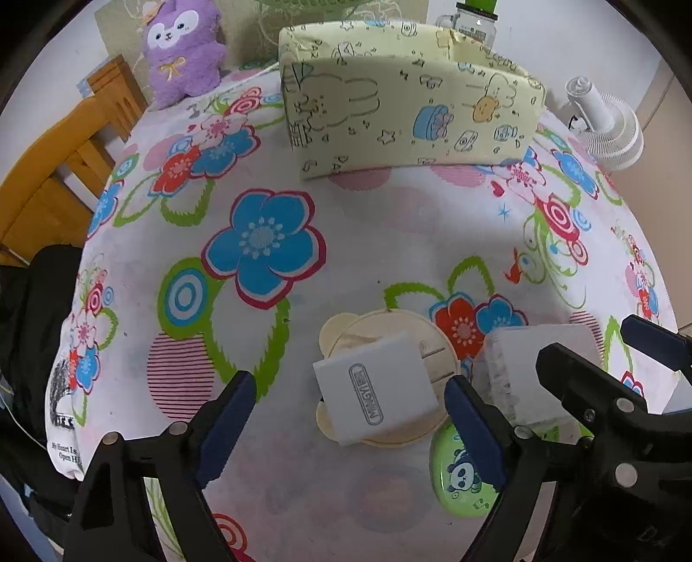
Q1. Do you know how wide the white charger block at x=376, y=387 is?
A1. I'd estimate 4.5cm.

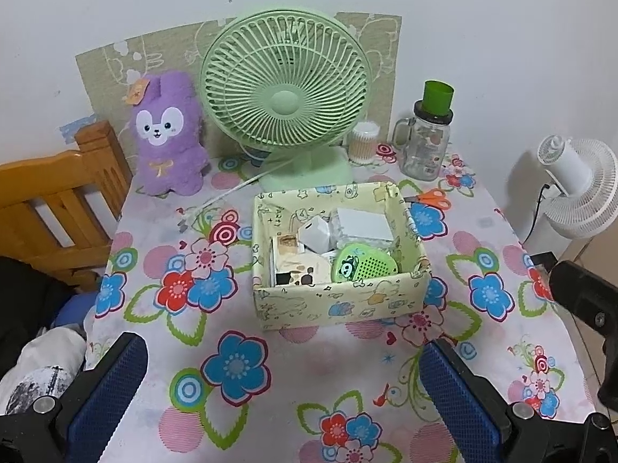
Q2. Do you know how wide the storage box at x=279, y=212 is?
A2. I'd estimate 19.8cm.

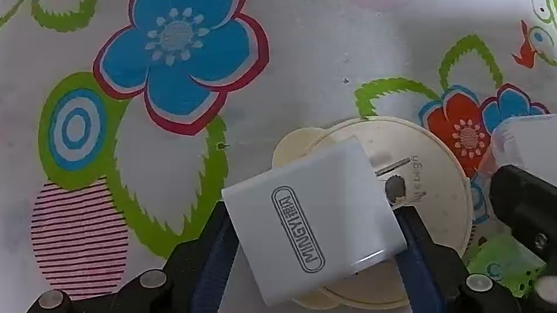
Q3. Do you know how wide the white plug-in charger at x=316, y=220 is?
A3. I'd estimate 4.4cm.

